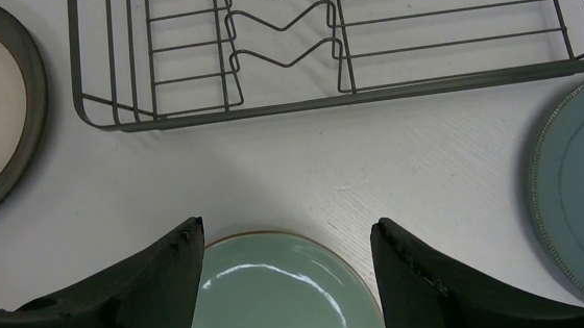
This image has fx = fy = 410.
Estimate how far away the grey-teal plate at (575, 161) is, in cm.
34.2
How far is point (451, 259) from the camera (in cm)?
10.2
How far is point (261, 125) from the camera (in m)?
0.36
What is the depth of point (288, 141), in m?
0.36
